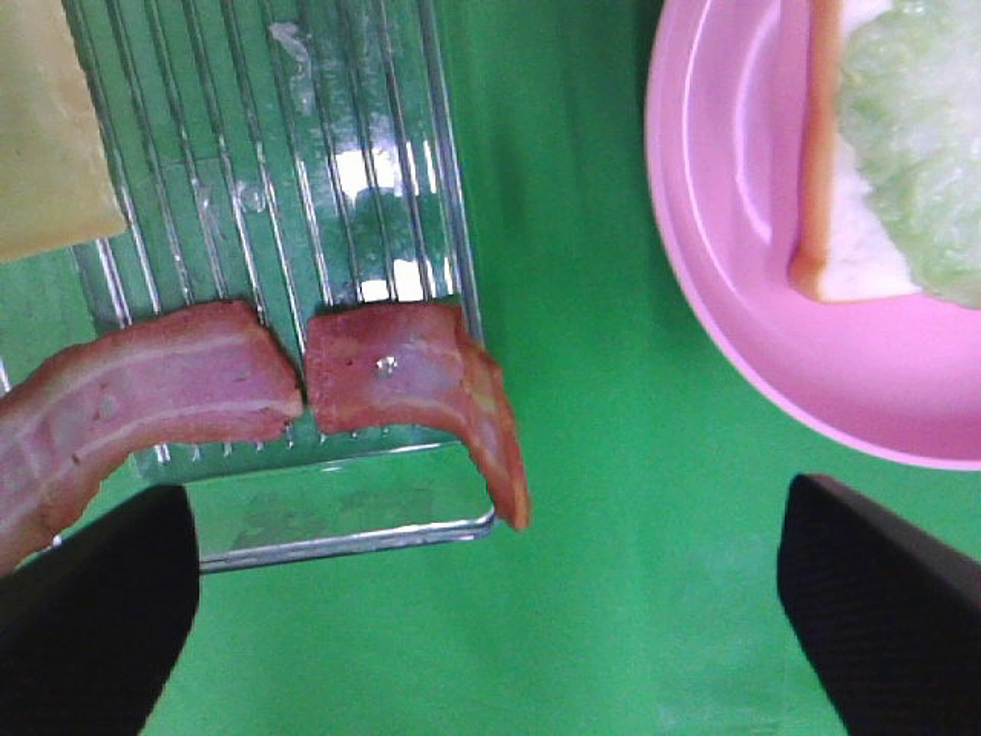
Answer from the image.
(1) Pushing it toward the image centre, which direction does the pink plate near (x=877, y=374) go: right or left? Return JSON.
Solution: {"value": "left"}
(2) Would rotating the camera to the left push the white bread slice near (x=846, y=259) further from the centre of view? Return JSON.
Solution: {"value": "yes"}
